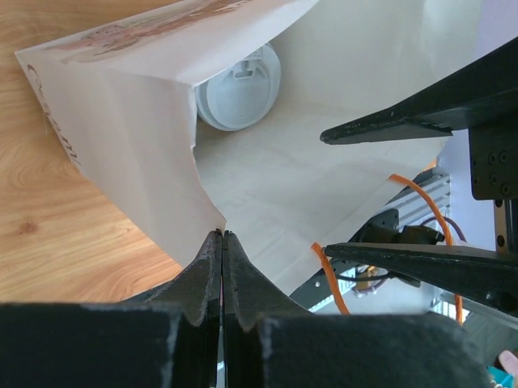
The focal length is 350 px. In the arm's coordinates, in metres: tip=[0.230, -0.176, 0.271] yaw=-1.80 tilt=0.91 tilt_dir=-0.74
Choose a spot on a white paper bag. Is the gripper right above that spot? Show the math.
White paper bag: pixel (189, 175)
Going straight down, the gripper lands at: (91, 184)
Offset right in the picture ≈ -0.015 m (measured in the arm's xy plane; from this camera angle, the point appears right of the landing spot)
Offset up in the picture ≈ 0.027 m
Picture right, in the arm's axes = (cos(yaw), sin(yaw)) = (cos(-1.80), sin(-1.80)) = (-0.227, -0.974)
Picture up, in the arm's axes = (-sin(yaw), cos(yaw)) = (0.974, -0.227)
Move = offset right * picture right + offset up * picture up = -0.015 * (-0.227, -0.974) + 0.027 * (0.974, -0.227) = (0.030, 0.008) m
New position = tip + move = (0.230, -0.176) + (0.030, 0.008) = (0.260, -0.168) m
Length of the move = sqrt(0.030^2 + 0.008^2) = 0.031 m
Lined up (within 0.02 m)? 0.031 >= 0.02, so no
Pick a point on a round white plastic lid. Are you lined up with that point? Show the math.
Round white plastic lid: pixel (237, 94)
Going straight down, the gripper lands at: (91, 184)
Offset right in the picture ≈ 0.101 m
Offset up in the picture ≈ 0.087 m
Picture right, in the arm's axes = (cos(yaw), sin(yaw)) = (cos(-1.80), sin(-1.80)) = (-0.227, -0.974)
Picture up, in the arm's axes = (-sin(yaw), cos(yaw)) = (0.974, -0.227)
Move = offset right * picture right + offset up * picture up = 0.101 * (-0.227, -0.974) + 0.087 * (0.974, -0.227) = (0.062, -0.118) m
New position = tip + move = (0.230, -0.176) + (0.062, -0.118) = (0.292, -0.294) m
Length of the move = sqrt(0.062^2 + (-0.118)^2) = 0.133 m
Lined up (within 0.02 m)? 0.133 >= 0.02, so no
